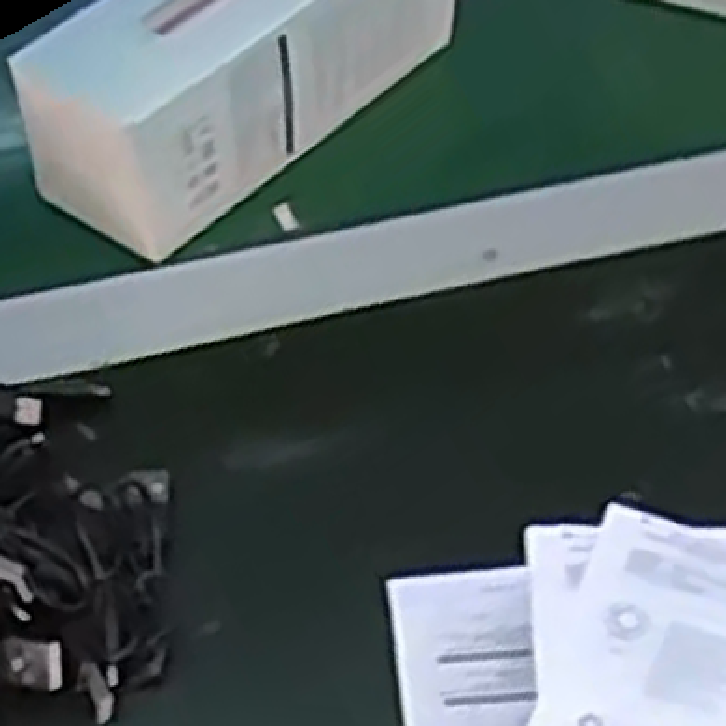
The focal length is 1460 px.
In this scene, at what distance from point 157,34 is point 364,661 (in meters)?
0.23

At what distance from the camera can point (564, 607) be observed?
358 millimetres

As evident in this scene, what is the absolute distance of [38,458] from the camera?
0.41 meters

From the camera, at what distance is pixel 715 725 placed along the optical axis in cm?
33.3

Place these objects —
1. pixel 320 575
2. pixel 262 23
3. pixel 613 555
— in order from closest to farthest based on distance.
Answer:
pixel 613 555 < pixel 320 575 < pixel 262 23

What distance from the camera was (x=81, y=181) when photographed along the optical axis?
49.5 centimetres

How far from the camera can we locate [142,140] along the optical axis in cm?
47.0

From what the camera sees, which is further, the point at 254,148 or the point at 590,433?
the point at 254,148

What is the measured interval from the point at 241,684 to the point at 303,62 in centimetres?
22.6

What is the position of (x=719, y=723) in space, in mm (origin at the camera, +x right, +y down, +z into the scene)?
(81, 82, 333)

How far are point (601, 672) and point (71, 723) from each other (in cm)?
13.8

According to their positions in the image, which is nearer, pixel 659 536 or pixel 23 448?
pixel 659 536

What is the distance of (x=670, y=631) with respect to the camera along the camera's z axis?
0.35m

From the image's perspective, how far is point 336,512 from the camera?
41.8cm

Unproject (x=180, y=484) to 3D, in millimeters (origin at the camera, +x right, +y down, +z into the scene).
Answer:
(-53, 35, 425)

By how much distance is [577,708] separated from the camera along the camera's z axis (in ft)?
1.11

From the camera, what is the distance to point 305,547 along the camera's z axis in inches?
16.20

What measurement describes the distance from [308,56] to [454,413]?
14.6 centimetres

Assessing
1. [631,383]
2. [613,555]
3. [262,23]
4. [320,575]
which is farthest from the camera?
[262,23]

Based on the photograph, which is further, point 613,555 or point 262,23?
point 262,23

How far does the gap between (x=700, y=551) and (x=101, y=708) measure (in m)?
0.16

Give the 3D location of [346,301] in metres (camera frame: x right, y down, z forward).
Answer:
(-0.006, -0.020, 0.476)

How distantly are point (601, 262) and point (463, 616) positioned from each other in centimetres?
14.3
